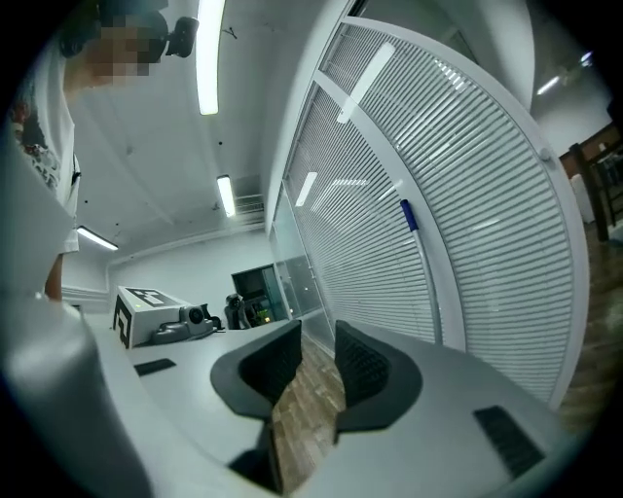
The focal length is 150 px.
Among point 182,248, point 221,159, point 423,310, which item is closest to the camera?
point 423,310

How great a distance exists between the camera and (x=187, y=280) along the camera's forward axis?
3.10 metres

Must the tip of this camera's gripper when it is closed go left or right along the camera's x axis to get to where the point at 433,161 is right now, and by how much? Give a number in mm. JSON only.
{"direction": "right", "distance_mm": 425}

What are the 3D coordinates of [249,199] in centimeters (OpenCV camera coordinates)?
(-175.8, -130.5, 362.3)

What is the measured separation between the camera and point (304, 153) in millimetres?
1200

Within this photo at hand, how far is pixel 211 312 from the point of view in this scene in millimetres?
3199

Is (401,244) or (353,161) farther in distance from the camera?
(353,161)

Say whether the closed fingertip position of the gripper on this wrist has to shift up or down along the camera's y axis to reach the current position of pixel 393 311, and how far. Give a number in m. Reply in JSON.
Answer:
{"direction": "down", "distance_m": 0.293}

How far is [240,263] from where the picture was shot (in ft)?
12.62

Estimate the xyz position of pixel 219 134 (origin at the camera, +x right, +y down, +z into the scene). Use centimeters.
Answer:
(-169.4, -201.6, 192.7)

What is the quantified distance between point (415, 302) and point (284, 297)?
3791 mm

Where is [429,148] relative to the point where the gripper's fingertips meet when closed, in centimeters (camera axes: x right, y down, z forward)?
(41.6, -41.3, 27.8)

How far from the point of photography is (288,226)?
205.0 centimetres

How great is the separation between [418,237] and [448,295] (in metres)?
0.27

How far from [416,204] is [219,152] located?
3328 millimetres

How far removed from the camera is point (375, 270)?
786 millimetres

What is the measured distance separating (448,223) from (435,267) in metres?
0.18

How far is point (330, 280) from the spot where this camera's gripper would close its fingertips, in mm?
1222

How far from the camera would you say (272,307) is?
13.469 feet

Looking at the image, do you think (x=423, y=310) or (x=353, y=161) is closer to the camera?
(x=423, y=310)

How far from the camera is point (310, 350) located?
211.1cm

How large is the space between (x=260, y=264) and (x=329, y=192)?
3600 mm

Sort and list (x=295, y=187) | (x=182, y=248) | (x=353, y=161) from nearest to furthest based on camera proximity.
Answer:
(x=353, y=161) → (x=295, y=187) → (x=182, y=248)

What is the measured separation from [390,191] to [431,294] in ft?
1.48

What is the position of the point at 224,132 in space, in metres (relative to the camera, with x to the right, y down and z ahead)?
(-1.605, -2.046, 1.938)

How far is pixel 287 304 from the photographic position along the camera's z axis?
384.2 centimetres
